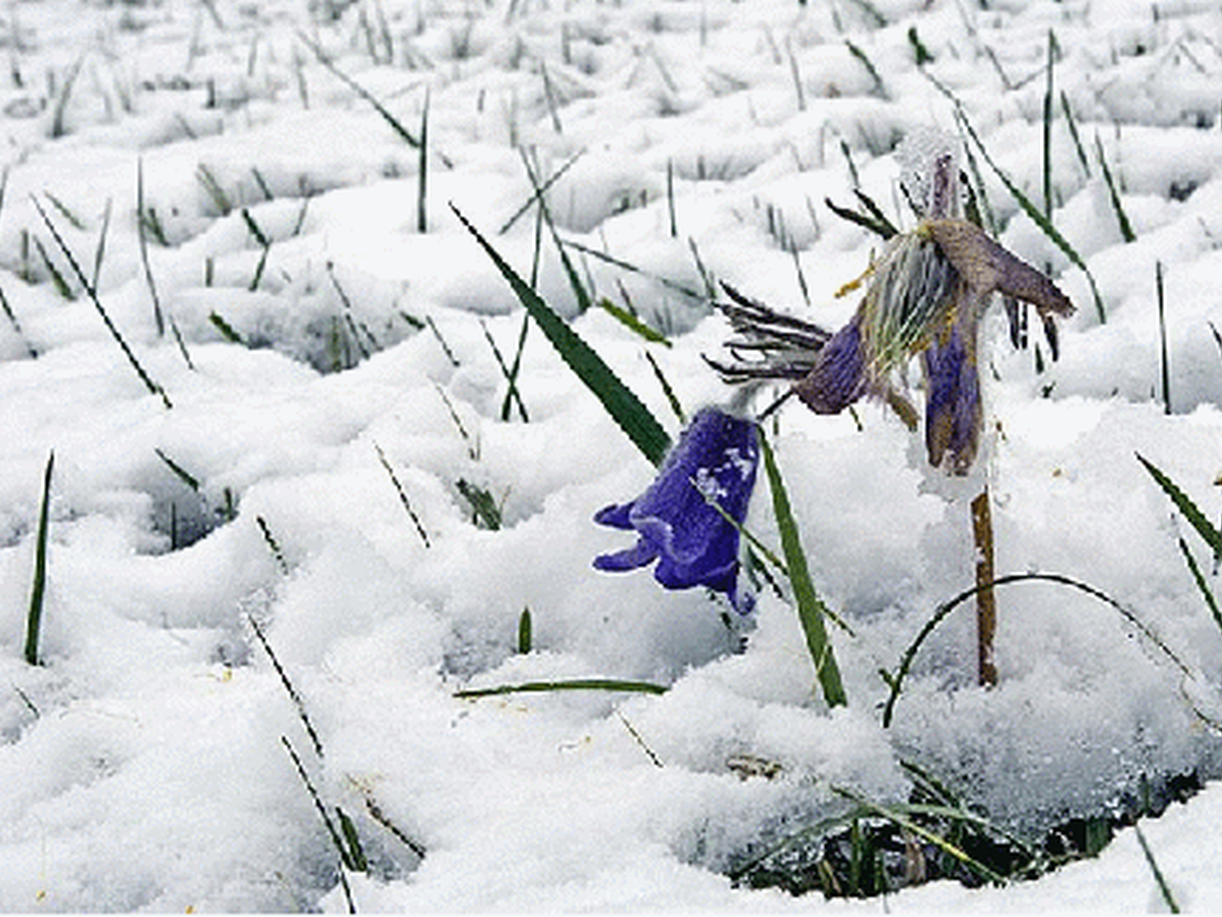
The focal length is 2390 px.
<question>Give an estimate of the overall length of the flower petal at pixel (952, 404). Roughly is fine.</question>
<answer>28mm</answer>
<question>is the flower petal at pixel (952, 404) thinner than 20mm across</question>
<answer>yes</answer>
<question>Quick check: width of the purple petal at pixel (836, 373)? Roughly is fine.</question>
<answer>10mm</answer>
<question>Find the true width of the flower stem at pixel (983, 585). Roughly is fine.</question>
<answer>3mm</answer>
